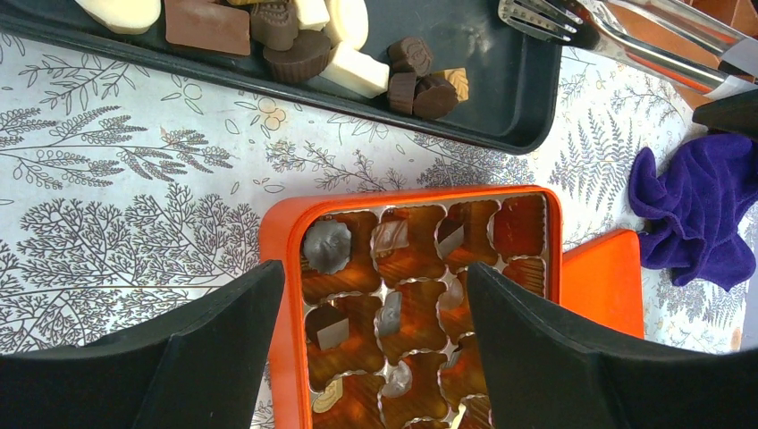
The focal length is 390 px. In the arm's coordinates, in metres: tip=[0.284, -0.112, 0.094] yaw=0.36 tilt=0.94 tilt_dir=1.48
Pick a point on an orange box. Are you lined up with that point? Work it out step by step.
Orange box: pixel (293, 214)
Where the gripper would land if lowered vertically: (313, 247)
Error right in the image ≈ -0.017 m
Error up in the image ≈ 0.019 m
Image right, in the arm's axes = (cos(yaw), sin(yaw)) = (cos(0.36), sin(0.36)) = (0.936, 0.352)
Image up, in the arm's axes = (-sin(yaw), cos(yaw)) = (-0.352, 0.936)
Move = error right · image right + error up · image up = -0.017 · (0.936, 0.352) + 0.019 · (-0.352, 0.936) = (-0.023, 0.012) m
New position = tip + move = (0.284, -0.112) + (-0.023, 0.012) = (0.261, -0.100) m
Distance to move = √((-0.023)² + 0.012²) = 0.026 m
Lined up (within 0.02 m)? 0.026 ≥ 0.02, so no
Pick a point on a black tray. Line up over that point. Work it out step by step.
Black tray: pixel (501, 121)
Where the gripper would land if lowered vertically: (313, 247)
Error right in the image ≈ 0.160 m
Error up in the image ≈ 0.086 m
Image right, in the arm's axes = (cos(yaw), sin(yaw)) = (cos(0.36), sin(0.36)) = (0.936, 0.352)
Image up, in the arm's axes = (-sin(yaw), cos(yaw)) = (-0.352, 0.936)
Move = error right · image right + error up · image up = 0.160 · (0.936, 0.352) + 0.086 · (-0.352, 0.936) = (0.119, 0.137) m
New position = tip + move = (0.284, -0.112) + (0.119, 0.137) = (0.403, 0.025) m
Distance to move = √(0.119² + 0.137²) = 0.181 m
Lined up before moving (within 0.02 m)? 0.181 ≥ 0.02, so no
